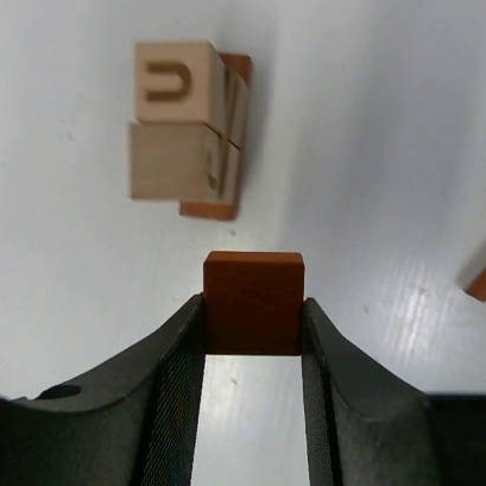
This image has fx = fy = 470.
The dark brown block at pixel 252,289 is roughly 2.9 centimeters across.
